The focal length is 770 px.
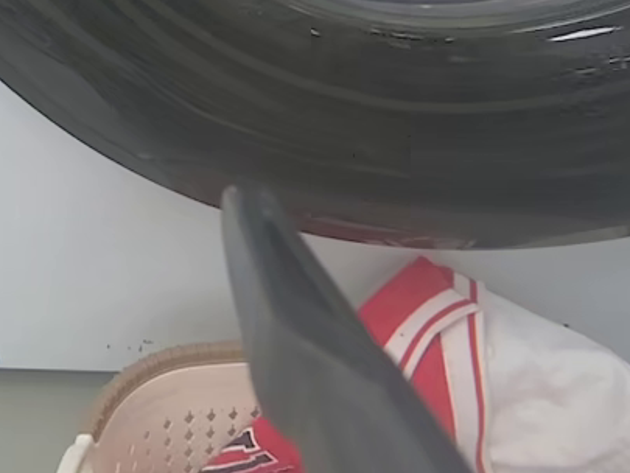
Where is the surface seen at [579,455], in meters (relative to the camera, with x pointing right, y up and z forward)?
(0.131, -0.112, 0.454)

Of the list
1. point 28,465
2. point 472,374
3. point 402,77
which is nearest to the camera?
point 402,77

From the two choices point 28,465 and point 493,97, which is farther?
point 28,465

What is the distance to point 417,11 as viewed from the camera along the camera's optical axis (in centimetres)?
37.3

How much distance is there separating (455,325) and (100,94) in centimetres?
22.7

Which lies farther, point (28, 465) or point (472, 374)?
point (28, 465)

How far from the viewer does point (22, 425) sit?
536 mm

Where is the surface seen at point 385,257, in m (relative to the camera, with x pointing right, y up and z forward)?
(0.037, -0.011, 0.469)

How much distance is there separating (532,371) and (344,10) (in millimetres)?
216

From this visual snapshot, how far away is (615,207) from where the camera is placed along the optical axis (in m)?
0.395

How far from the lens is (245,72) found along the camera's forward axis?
339mm

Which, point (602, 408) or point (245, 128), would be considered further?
point (602, 408)

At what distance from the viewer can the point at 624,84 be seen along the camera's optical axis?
0.362m

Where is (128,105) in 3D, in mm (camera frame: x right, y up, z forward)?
(-83, 59, 335)

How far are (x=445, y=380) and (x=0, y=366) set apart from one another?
303 millimetres

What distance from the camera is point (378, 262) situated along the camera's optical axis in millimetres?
470

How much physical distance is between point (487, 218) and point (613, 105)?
72 millimetres

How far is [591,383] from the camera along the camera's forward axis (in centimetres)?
44.7

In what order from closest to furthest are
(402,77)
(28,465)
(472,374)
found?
(402,77), (472,374), (28,465)

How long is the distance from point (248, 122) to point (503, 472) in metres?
0.256

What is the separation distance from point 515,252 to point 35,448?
34.1 cm

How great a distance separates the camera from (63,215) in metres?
0.427

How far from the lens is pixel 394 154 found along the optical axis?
370 mm
